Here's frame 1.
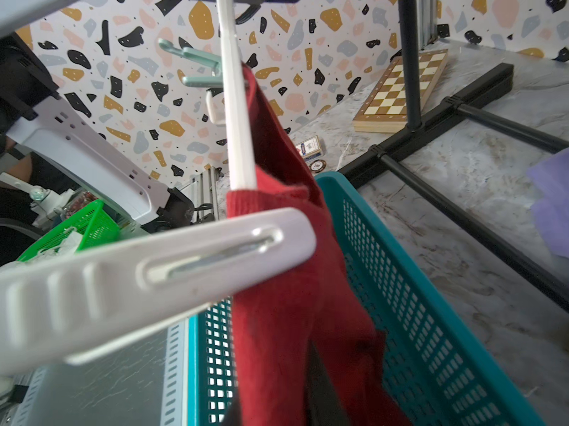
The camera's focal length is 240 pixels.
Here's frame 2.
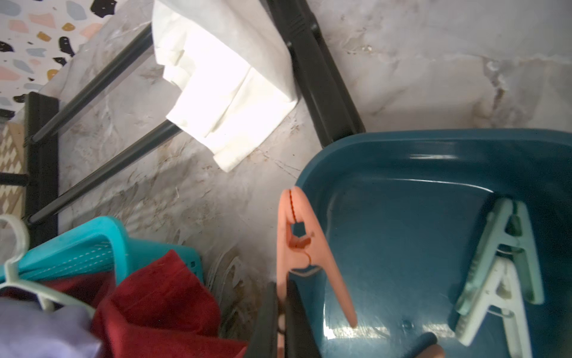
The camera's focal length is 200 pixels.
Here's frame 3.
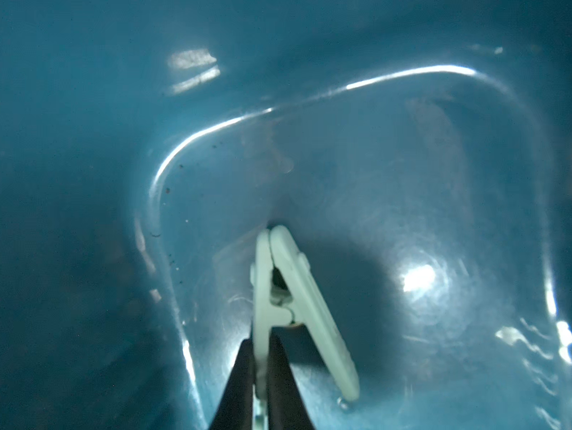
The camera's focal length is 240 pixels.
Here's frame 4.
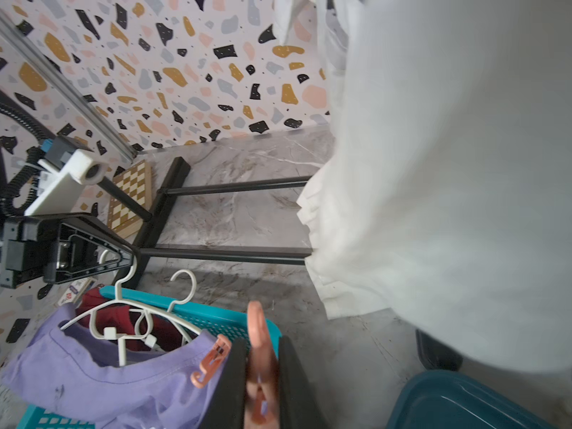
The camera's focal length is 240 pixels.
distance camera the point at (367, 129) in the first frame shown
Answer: It's 53.2 cm away.
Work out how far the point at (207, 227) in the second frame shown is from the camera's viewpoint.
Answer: Estimated at 24.5 cm.
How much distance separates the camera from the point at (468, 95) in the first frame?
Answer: Maybe 42.2 cm.
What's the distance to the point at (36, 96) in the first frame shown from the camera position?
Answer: It's about 28.9 cm away.
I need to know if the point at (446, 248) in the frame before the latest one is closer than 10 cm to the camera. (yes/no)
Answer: Yes.
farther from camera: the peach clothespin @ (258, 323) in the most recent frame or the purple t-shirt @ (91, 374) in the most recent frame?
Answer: The purple t-shirt is further away.
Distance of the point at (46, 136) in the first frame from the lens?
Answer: Depth: 29.8 cm.
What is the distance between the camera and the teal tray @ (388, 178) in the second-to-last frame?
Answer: About 7.9 cm.
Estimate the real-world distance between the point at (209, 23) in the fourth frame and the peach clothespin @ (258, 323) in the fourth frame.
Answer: About 58.7 cm.
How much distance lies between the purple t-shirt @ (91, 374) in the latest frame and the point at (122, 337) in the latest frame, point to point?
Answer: Roughly 4.6 cm in a straight line.
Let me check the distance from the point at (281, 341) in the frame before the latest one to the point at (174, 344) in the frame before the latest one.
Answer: That's roughly 4.6 cm.
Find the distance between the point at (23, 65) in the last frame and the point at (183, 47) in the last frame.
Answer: roughly 46.2 cm
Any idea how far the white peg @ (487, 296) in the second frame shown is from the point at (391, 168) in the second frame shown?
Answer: It's about 9.5 cm.
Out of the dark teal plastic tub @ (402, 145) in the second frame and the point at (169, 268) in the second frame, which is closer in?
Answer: Closer: the dark teal plastic tub @ (402, 145) in the second frame
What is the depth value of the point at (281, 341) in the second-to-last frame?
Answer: 9.5 cm.
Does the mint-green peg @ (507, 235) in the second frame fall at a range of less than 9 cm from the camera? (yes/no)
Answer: No.
